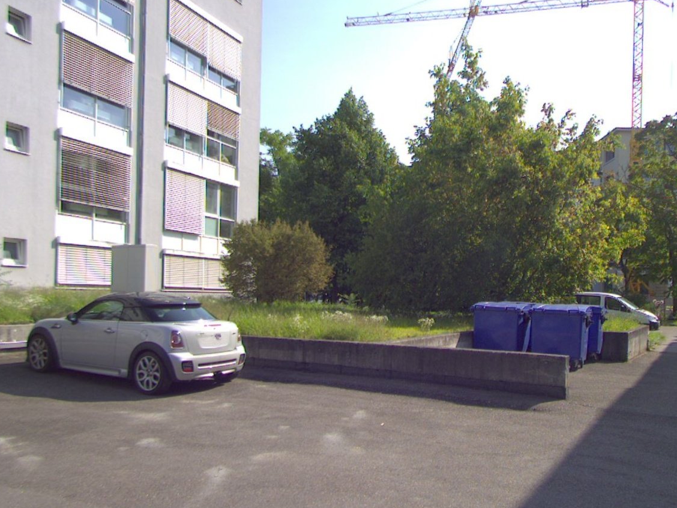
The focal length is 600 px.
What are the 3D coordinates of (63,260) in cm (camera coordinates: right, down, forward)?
(-819, 20, 1859)

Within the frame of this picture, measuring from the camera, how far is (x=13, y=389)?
28.0ft

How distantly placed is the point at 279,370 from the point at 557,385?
179 inches

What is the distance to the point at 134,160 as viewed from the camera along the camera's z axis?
2127 cm

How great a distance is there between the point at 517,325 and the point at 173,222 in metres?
14.5

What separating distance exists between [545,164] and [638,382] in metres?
8.11

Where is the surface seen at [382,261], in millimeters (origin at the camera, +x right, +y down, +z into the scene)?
(1424, 239, 19239)

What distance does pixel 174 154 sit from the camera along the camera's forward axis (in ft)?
75.9

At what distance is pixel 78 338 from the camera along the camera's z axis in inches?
370

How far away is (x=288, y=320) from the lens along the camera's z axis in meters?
11.5

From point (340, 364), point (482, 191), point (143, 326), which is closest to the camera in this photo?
point (143, 326)

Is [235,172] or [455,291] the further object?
[235,172]

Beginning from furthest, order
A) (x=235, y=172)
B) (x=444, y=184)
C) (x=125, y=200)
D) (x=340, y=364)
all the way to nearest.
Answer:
(x=235, y=172) → (x=125, y=200) → (x=444, y=184) → (x=340, y=364)

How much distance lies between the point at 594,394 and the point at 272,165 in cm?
4339

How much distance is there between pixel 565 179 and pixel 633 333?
22.6ft

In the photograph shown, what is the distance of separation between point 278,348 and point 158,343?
8.16 ft

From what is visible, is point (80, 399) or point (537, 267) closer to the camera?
point (80, 399)

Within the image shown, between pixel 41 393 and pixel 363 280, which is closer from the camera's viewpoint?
pixel 41 393

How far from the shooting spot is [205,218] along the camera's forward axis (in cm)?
2446

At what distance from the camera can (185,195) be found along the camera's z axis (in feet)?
76.8

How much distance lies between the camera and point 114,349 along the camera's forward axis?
8989mm

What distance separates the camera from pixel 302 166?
118 feet

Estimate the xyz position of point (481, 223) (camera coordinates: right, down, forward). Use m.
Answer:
(4.31, -0.89, 17.64)
